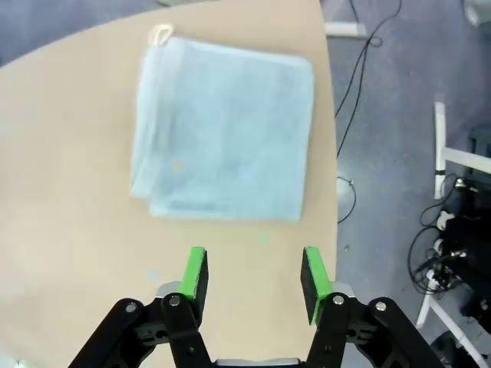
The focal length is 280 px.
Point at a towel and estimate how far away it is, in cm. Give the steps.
Pixel: (223, 161)
Opposite edges: (136, 123), (308, 140)
Apparent size = √((308 − 136)² + (140 − 123)²) = 173 px
Actual size ≈ 17.7 cm
Depth = focal length × actual size ÷ apparent size = 280 × 17.7 ÷ 173 = 28.6 cm
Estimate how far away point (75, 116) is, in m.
0.284
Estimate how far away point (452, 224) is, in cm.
114.7
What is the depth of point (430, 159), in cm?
119.6
